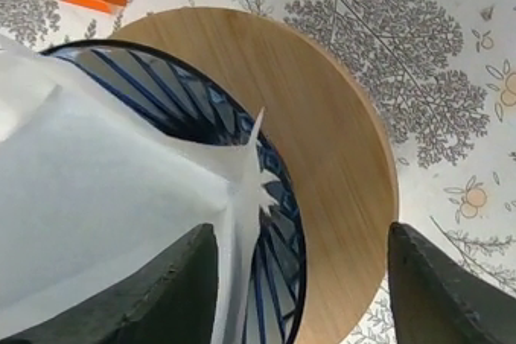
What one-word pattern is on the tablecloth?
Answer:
Botanical
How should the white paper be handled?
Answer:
Pinch its edge gently, without tearing it.
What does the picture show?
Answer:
A gripper is over a white paper filter in a ribbed blue dripper with a round wooden piece around it, on a tablecloth printed with plants.
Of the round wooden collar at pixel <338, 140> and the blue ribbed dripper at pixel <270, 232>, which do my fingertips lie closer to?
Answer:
The blue ribbed dripper.
